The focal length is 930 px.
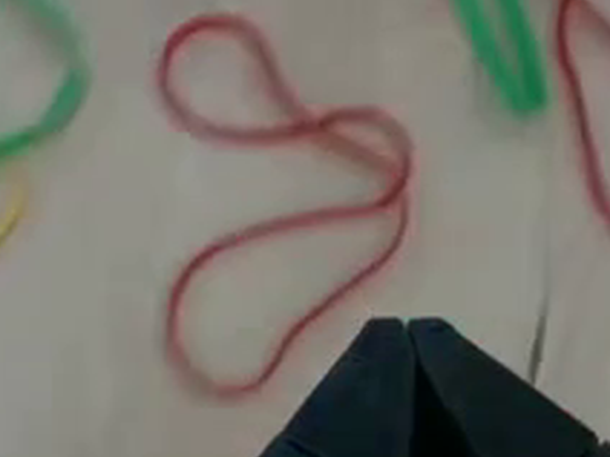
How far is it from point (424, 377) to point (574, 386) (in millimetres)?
156

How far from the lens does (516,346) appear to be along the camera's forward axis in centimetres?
23.3

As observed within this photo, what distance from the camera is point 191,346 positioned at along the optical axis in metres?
0.223

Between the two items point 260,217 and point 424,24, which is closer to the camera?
point 260,217

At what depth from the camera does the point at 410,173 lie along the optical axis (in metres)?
0.243

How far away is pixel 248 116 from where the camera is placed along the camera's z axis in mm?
243

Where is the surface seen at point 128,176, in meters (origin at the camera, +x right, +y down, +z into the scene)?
(-0.045, -0.013, 0.234)

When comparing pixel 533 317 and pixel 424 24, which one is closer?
pixel 533 317

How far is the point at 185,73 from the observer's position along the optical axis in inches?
9.61

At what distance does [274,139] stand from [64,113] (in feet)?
0.178

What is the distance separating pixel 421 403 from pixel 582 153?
0.182 m

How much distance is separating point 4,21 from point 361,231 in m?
0.109

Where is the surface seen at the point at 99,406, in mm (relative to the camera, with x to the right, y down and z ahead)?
(-48, 41, 216)

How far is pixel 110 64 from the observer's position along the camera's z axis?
242 millimetres

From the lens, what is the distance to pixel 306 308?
22.9 cm

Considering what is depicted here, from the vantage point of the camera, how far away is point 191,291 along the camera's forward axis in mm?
227

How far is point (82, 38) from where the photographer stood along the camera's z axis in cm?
24.4

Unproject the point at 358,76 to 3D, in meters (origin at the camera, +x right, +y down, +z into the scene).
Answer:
(0.014, -0.041, 0.250)

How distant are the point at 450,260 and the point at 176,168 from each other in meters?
0.073

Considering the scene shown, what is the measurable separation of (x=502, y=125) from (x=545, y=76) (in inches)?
0.81
